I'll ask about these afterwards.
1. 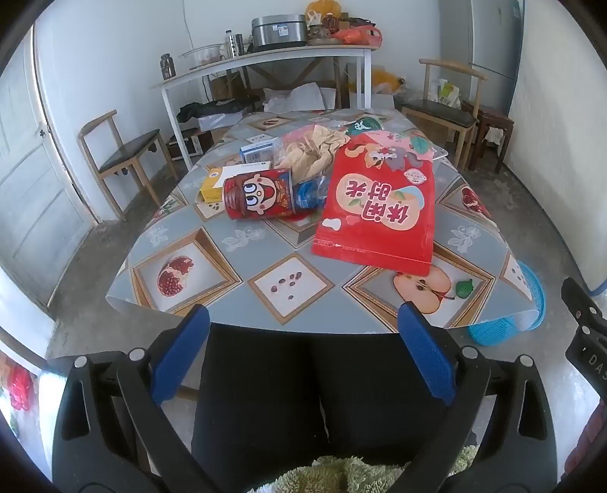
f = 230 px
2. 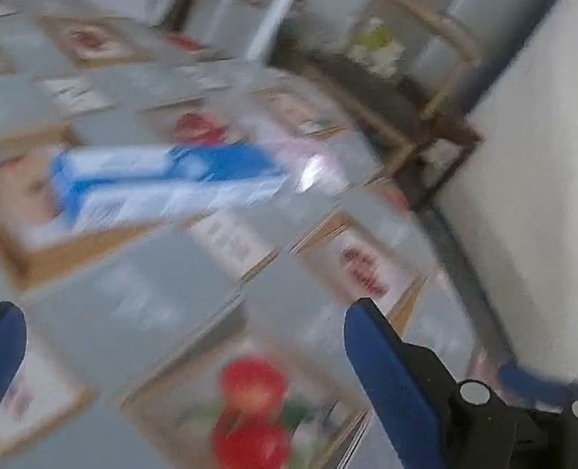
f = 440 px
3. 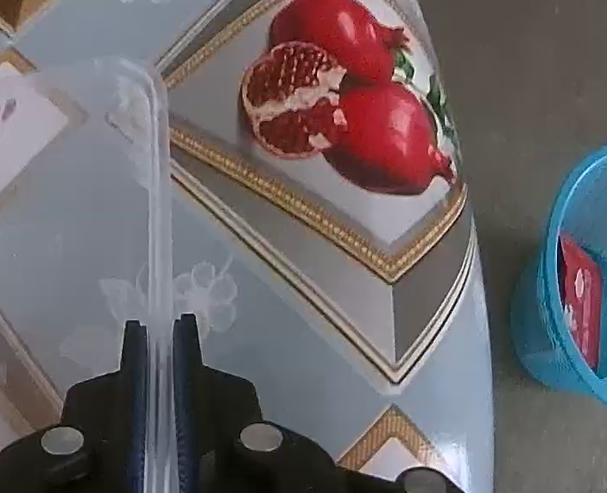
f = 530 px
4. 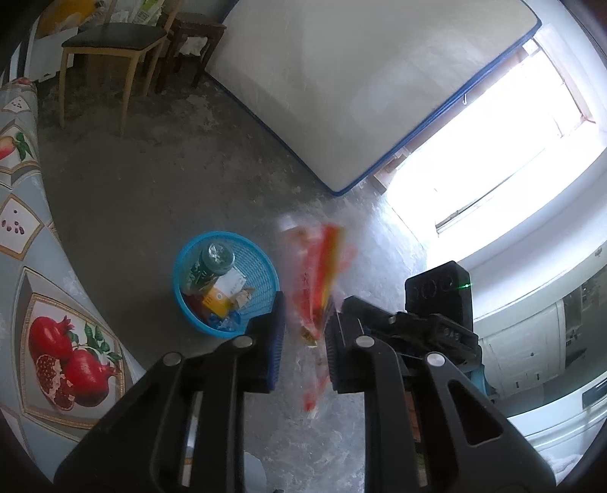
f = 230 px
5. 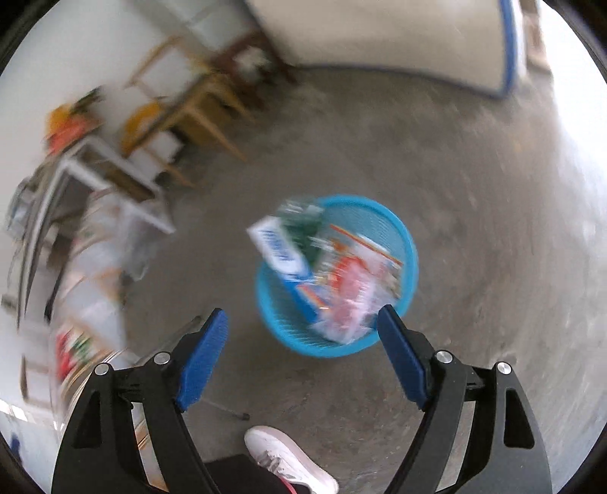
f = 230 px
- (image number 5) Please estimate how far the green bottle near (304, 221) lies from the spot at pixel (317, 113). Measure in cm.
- 78.0 centimetres
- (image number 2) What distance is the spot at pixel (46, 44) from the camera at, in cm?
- 39.7 centimetres
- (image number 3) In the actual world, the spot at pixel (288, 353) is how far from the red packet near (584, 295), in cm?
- 56.4 centimetres
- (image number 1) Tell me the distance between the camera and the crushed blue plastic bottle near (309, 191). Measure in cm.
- 30.4 centimetres
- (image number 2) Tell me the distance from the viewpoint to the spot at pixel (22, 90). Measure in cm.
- 32.3 centimetres
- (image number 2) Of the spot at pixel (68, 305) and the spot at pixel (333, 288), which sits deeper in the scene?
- the spot at pixel (333, 288)
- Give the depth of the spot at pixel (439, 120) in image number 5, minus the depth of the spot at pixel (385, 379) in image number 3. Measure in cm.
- 44.3 centimetres
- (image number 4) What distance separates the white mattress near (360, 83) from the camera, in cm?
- 94.4 centimetres
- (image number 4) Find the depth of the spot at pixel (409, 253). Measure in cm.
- 155.5 centimetres
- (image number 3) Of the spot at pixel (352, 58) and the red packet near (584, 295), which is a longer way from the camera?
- the red packet near (584, 295)
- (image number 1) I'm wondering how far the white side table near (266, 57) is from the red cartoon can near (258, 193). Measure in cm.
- 97.5 centimetres
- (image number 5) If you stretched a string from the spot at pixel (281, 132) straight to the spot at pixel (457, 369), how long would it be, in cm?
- 105.9 centimetres
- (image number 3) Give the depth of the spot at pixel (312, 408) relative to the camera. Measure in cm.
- 14.0 centimetres
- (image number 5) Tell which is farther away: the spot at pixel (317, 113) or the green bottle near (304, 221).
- the spot at pixel (317, 113)
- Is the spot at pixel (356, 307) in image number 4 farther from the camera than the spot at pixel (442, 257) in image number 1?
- no
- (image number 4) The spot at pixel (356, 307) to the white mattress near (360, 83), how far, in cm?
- 116.0 centimetres
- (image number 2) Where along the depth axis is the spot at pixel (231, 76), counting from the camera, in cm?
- 59.9 centimetres
